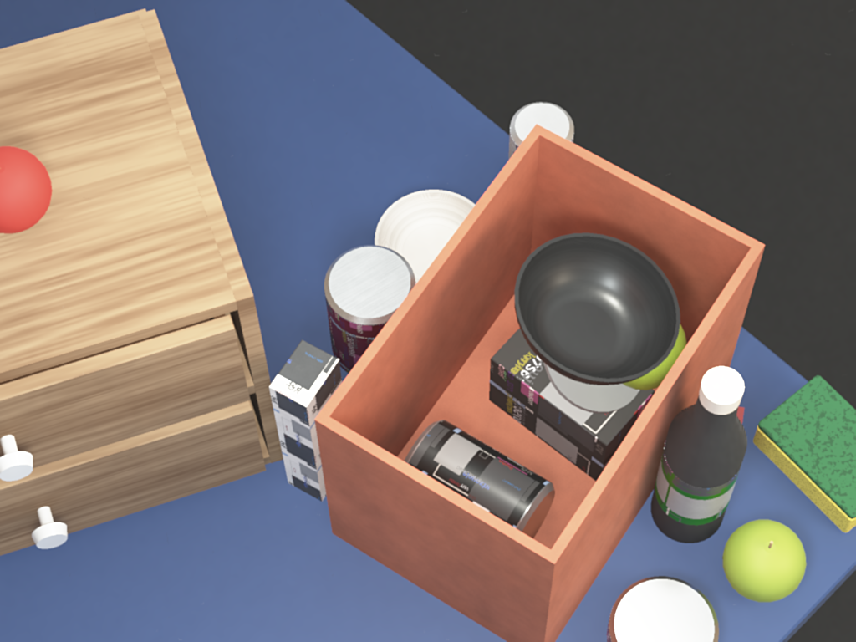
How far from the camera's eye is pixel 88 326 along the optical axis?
130.0cm

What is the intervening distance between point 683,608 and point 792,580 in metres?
0.087

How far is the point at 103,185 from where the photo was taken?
4.442ft

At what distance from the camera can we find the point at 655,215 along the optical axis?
1.436m

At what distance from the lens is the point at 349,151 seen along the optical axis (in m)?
1.700

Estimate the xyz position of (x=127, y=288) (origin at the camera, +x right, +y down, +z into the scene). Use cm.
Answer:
(-21.1, -2.3, 131.4)

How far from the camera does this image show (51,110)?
138.5 cm

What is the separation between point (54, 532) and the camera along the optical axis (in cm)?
143.9

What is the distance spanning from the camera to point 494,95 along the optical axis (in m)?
2.554

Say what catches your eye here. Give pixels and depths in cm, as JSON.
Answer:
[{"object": "can", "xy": [364, 298], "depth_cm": 150.3}, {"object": "sponge", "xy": [816, 448], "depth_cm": 151.6}]

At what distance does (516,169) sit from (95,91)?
1.056 ft

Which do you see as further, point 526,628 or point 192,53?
point 192,53

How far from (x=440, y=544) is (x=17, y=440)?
31.7cm

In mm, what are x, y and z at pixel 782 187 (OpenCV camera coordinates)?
(469, -176, 2479)

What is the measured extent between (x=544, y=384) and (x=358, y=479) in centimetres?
19.7

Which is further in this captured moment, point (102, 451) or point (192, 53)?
point (192, 53)

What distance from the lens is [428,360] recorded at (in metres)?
1.489

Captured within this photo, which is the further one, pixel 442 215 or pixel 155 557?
pixel 442 215
